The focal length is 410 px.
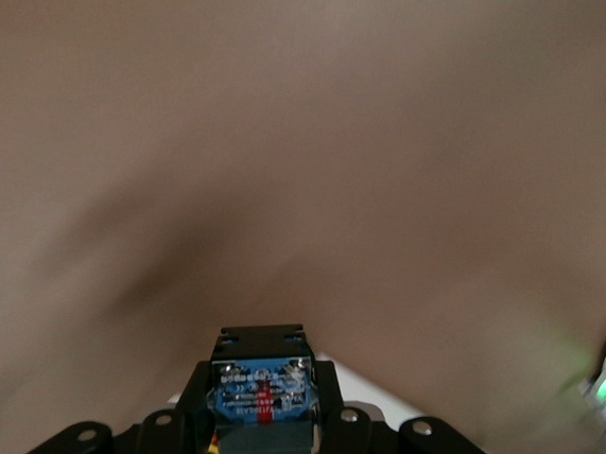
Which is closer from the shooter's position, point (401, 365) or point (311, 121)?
point (311, 121)

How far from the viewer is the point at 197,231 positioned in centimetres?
50.4

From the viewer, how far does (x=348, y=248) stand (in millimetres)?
534

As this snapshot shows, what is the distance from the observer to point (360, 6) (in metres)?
0.454

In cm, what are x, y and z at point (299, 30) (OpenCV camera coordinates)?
(-0.4, -21.7, 45.3)

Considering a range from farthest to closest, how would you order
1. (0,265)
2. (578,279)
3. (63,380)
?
(578,279)
(63,380)
(0,265)

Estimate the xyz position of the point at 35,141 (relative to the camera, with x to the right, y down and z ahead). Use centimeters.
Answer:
(-30.2, -9.7, 45.3)

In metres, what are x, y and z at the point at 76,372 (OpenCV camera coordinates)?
(-0.303, 0.196, 0.536)

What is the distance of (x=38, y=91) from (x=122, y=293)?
252mm

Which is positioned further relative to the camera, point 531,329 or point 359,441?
point 531,329

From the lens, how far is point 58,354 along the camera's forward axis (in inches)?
20.75

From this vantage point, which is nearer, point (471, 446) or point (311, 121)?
point (471, 446)

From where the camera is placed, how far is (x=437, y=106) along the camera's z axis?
0.495 metres

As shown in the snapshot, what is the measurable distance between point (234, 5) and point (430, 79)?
0.237 meters

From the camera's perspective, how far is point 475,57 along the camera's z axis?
484 millimetres

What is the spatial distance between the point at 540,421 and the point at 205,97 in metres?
0.700

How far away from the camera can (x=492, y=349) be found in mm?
607

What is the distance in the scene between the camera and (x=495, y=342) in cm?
60.3

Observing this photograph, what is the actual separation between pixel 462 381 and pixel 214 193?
456mm

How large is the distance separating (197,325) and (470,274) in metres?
0.375

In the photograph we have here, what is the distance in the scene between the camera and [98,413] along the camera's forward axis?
1.827 feet

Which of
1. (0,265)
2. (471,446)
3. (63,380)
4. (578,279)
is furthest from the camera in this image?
(578,279)

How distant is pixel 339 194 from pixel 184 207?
7.48 inches
